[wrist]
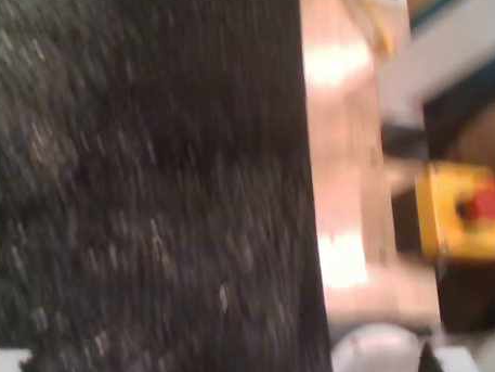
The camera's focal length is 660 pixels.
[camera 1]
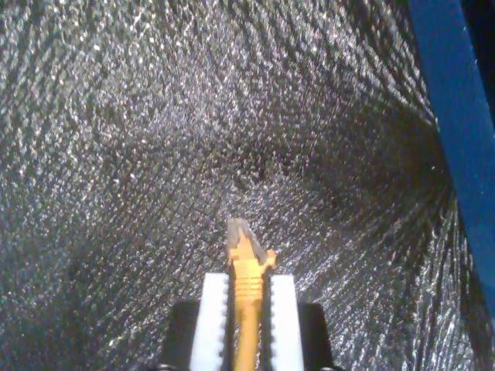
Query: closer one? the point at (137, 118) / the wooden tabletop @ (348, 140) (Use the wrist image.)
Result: the point at (137, 118)
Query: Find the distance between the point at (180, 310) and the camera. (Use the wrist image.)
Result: approximately 38.5 cm
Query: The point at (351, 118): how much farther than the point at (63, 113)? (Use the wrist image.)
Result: approximately 19.7 cm
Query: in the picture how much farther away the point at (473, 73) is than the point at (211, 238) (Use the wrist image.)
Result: approximately 10.6 cm
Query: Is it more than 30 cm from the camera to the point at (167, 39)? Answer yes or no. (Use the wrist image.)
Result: yes
